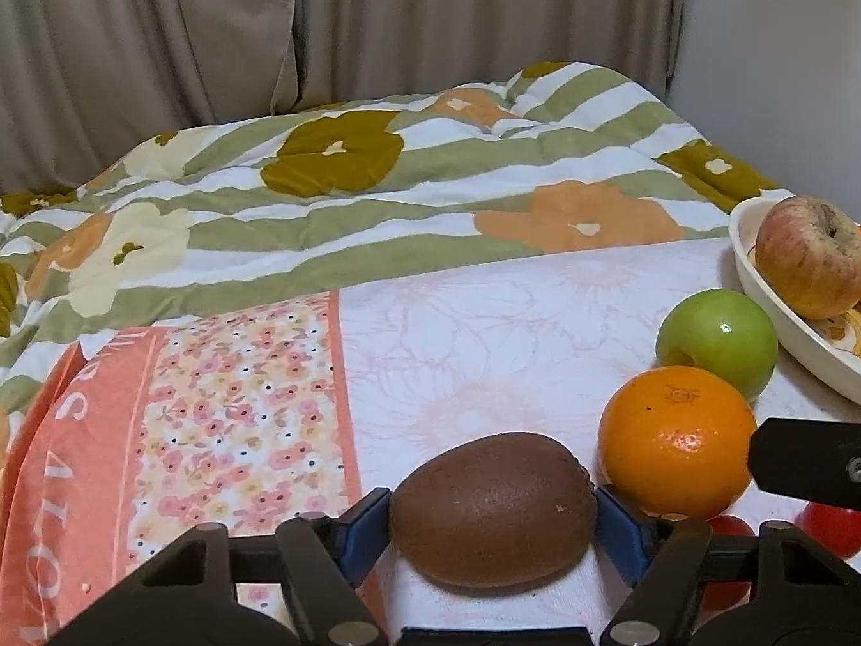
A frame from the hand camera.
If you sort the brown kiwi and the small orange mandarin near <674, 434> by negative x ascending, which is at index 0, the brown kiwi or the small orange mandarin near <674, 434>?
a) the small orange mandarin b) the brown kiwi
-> a) the small orange mandarin
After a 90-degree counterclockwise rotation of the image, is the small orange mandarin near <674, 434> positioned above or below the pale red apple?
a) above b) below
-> b) below
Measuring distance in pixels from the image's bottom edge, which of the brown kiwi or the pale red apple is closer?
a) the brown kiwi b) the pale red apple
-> a) the brown kiwi
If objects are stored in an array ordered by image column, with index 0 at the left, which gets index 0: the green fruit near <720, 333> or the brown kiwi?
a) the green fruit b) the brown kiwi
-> b) the brown kiwi
